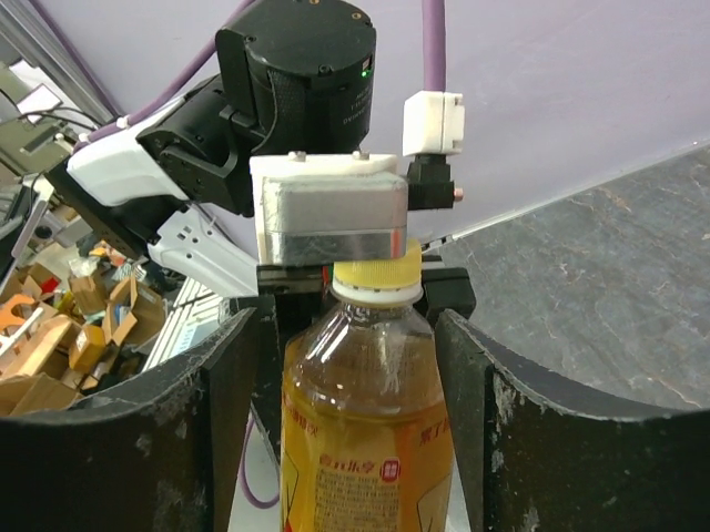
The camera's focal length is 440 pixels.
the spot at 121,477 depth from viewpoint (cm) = 6
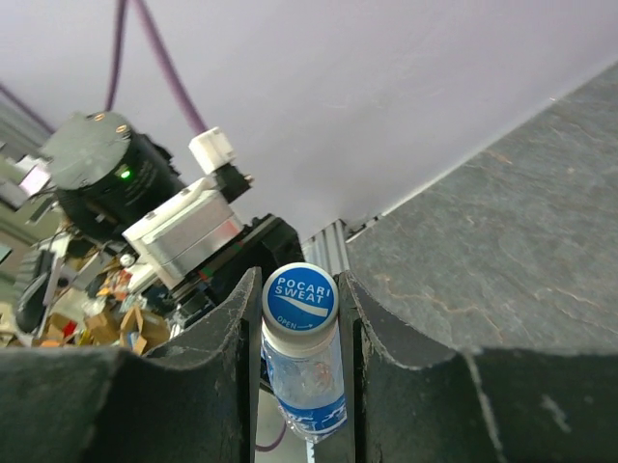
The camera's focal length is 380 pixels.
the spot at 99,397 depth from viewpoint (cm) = 3
